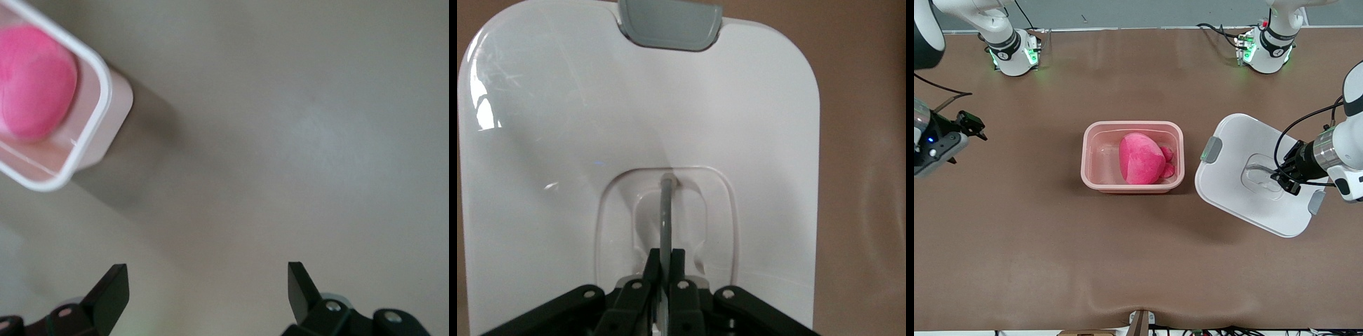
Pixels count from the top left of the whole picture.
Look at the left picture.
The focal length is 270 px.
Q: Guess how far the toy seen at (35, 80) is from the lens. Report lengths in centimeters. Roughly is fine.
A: 42 cm.
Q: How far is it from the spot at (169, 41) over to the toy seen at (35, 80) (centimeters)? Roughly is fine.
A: 23 cm.
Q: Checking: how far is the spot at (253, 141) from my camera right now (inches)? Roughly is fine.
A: 20 in.
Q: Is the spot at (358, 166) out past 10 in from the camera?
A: Yes.
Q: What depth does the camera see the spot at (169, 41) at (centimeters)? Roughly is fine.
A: 50 cm.
